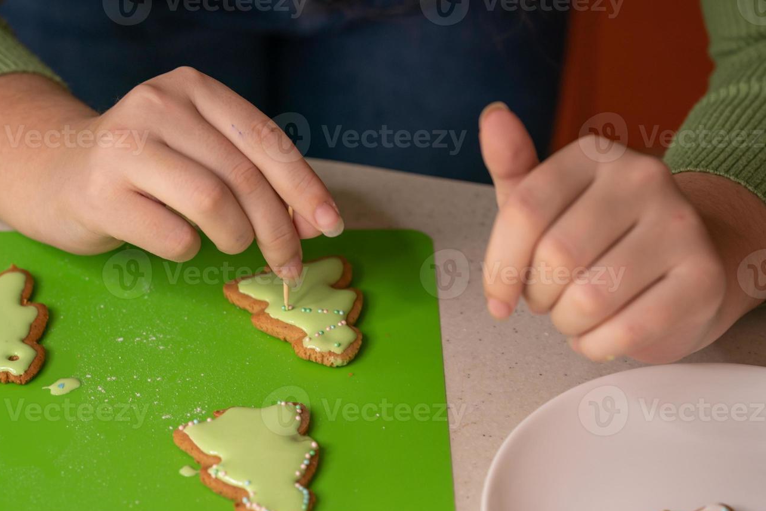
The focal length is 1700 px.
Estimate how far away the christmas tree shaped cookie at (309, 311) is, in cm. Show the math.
Endpoints: (224, 295), (364, 296)
True size ≈ 6.7 cm
Size in the image = √((364 − 224)² + (296 − 295)²) = 140 px
Distance = focal length × true size ÷ size in the image = 1700 × 6.7 ÷ 140 = 81.4 cm
